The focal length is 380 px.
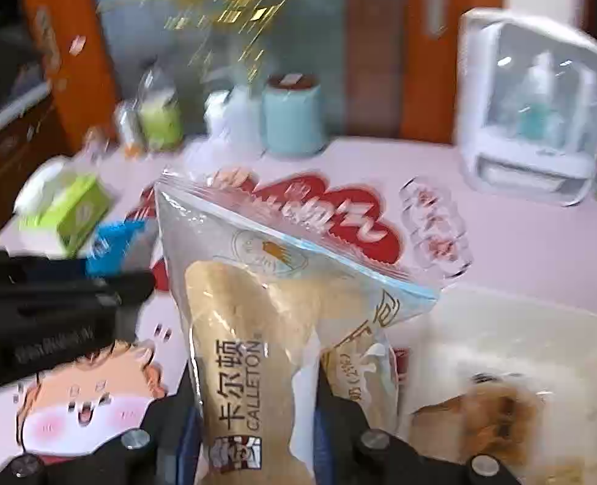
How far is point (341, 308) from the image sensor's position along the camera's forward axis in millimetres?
136

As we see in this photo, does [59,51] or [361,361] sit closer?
[361,361]

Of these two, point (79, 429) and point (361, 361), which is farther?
point (79, 429)

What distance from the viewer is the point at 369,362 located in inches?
5.24

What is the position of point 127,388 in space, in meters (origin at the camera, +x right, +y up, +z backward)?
(-0.172, -0.148, -0.332)

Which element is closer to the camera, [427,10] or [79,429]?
[79,429]

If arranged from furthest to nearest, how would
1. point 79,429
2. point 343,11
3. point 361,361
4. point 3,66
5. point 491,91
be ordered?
1. point 343,11
2. point 491,91
3. point 79,429
4. point 361,361
5. point 3,66

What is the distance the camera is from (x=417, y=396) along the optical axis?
0.324 metres

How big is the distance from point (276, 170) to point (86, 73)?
490 mm

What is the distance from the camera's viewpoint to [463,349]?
0.353 m

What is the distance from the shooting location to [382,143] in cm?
70.9

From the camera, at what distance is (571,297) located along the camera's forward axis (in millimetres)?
408

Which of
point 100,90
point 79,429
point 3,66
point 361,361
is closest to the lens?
point 3,66

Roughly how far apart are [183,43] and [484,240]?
25.68 inches

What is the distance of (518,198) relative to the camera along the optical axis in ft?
1.874

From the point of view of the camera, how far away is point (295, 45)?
0.653 metres

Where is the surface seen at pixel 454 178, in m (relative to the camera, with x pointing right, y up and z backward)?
(0.276, 0.115, -0.614)

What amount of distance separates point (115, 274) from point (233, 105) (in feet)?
1.676

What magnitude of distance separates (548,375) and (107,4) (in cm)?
94.2

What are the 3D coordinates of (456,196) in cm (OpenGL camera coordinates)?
(25.9, 7.8, -57.3)

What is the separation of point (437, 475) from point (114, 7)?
2.764ft

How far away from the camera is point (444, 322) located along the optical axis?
342 mm

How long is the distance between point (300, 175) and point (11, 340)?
1.850 ft
